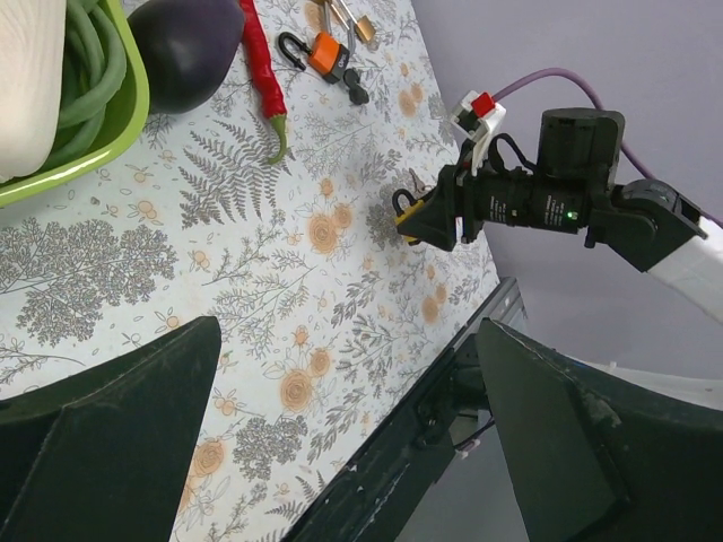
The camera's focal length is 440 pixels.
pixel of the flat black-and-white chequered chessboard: Can't see any flat black-and-white chequered chessboard.
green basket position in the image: (131, 107)
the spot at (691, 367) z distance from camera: 733 mm.
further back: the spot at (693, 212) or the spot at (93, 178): The spot at (693, 212).
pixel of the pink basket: No pink basket in view.
